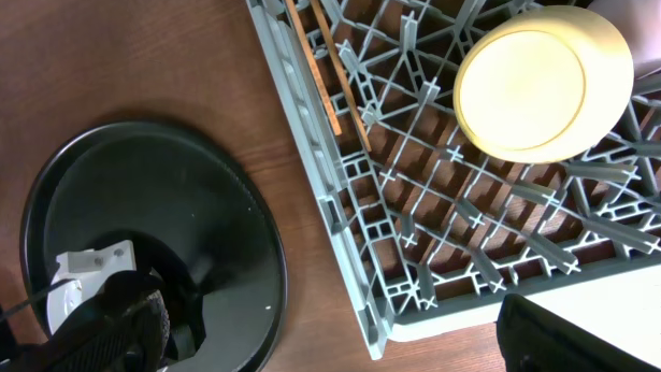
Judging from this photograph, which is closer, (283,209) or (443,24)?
(443,24)

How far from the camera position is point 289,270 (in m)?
0.400

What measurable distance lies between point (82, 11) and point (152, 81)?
0.127 metres

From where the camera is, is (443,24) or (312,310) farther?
(312,310)

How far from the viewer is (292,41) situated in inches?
12.76

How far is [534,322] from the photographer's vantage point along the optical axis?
79 mm

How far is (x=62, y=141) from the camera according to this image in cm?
44.4

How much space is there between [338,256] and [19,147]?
46.8 cm

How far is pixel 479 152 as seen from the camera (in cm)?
34.0

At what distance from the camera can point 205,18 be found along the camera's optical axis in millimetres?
387

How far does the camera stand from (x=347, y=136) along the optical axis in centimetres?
35.8

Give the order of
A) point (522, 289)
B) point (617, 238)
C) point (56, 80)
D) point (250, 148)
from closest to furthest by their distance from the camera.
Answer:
point (617, 238), point (522, 289), point (250, 148), point (56, 80)

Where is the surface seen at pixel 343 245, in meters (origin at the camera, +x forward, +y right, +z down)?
(0.279, 0.010, 0.048)

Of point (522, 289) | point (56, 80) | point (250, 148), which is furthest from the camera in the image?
point (56, 80)

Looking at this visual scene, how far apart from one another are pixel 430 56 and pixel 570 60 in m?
0.127

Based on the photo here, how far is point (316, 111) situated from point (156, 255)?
0.274 m

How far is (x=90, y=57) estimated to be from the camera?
0.422 m

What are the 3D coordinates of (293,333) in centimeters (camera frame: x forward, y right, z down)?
(40.8, -4.3, 17.3)

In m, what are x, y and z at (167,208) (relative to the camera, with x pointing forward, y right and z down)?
(0.420, -0.197, 0.027)

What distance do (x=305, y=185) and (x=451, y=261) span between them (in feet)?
0.566

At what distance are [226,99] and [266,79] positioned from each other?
0.052 meters

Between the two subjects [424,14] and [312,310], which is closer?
[424,14]

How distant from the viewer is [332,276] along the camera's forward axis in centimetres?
39.0
